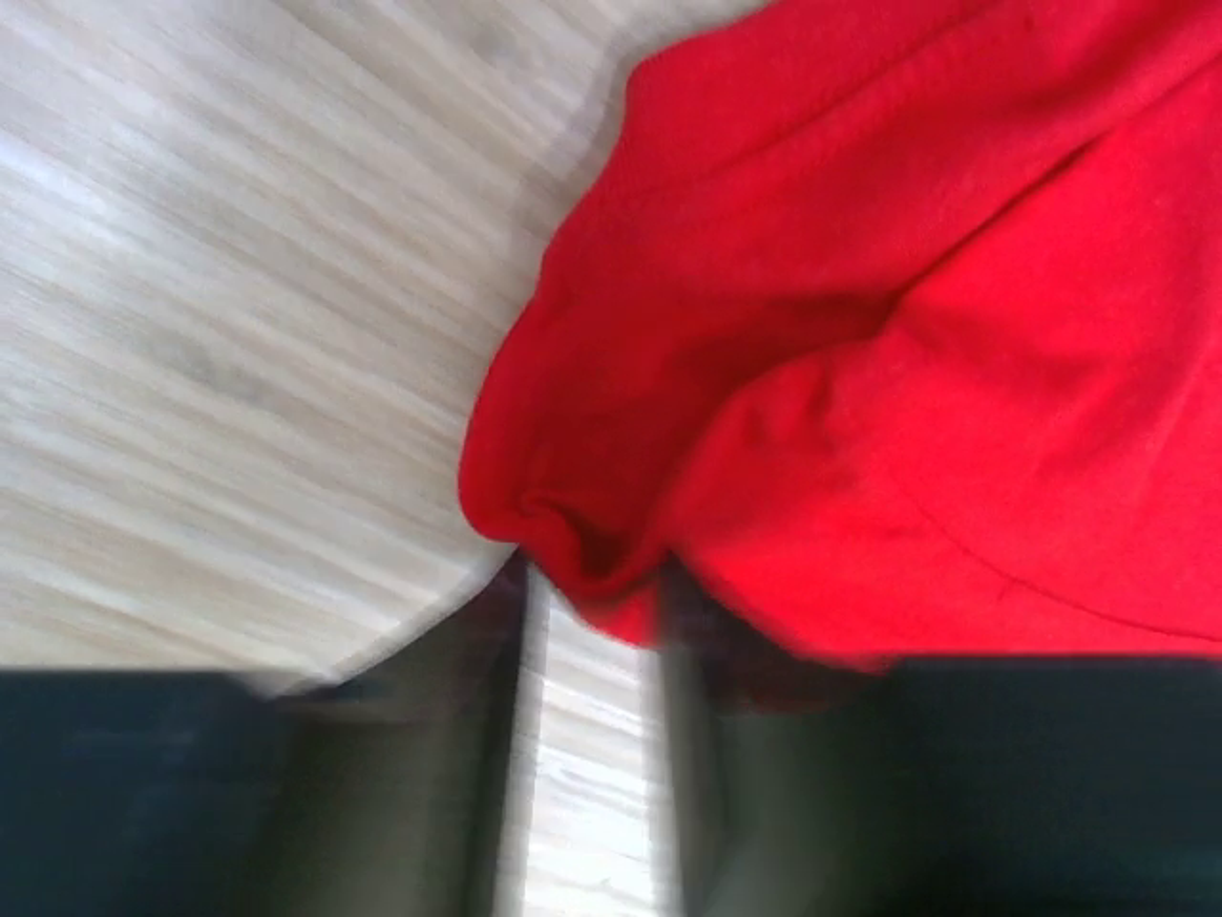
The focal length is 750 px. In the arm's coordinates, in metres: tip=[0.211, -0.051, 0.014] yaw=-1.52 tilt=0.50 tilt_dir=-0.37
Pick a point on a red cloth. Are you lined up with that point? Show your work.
Red cloth: at (863, 344)
Where the gripper would land: (595, 554)
Error right in the picture: about 0.050 m
Error up in the picture: about 0.041 m
Picture right, in the arm's axes = (cos(yaw), sin(yaw)) = (cos(-1.52), sin(-1.52)) = (0.051, -0.999)
Picture up, in the arm's axes = (-sin(yaw), cos(yaw)) = (0.999, 0.051)
Move = error right * picture right + error up * picture up = 0.050 * (0.051, -0.999) + 0.041 * (0.999, 0.051) = (0.044, -0.048) m
New position = tip + move = (0.211, -0.051) + (0.044, -0.048) = (0.255, -0.099) m
Distance to move = sqrt(0.044^2 + (-0.048)^2) = 0.065 m
Lined up (within 0.02 m)? 0.065 >= 0.02, so no
